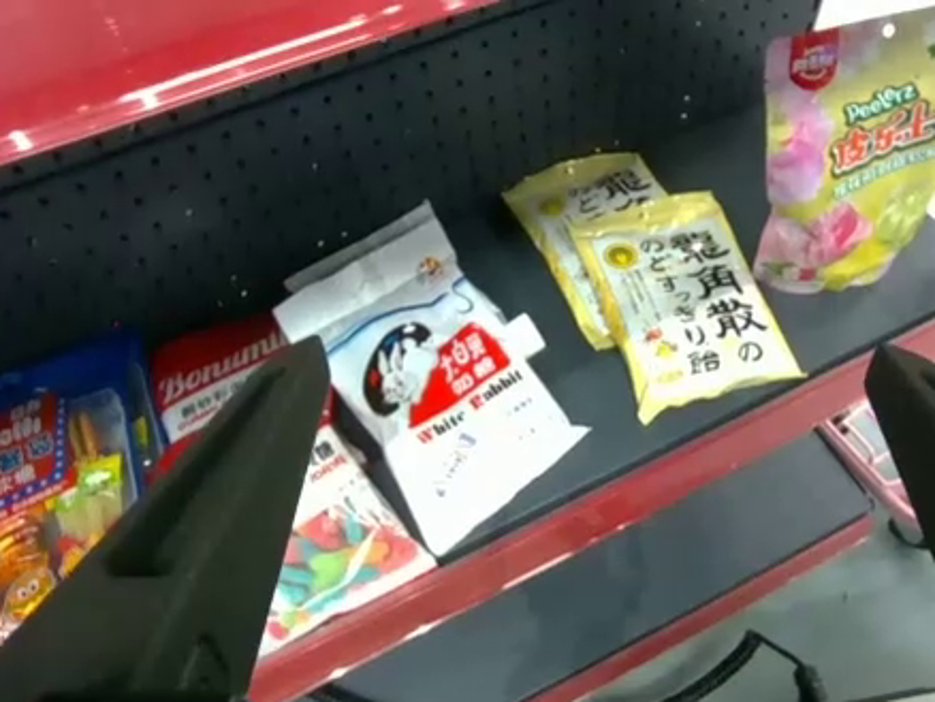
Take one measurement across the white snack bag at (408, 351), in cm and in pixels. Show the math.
True span ≈ 20.9 cm
Opposite edges: (347, 265), (511, 494)
Span in the image = √((511 - 347)² + (494 - 265)²) = 282 px
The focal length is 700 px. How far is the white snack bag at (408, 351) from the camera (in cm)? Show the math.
Depth = focal length · true span / span in the image = 700 · 20.9 / 282 = 51.9 cm
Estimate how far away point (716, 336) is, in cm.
53.3
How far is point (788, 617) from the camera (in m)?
0.941
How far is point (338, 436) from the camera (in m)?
0.478
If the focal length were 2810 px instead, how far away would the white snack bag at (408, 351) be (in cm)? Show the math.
Depth = focal length · true span / span in the image = 2810 · 20.9 / 282 = 208.3 cm
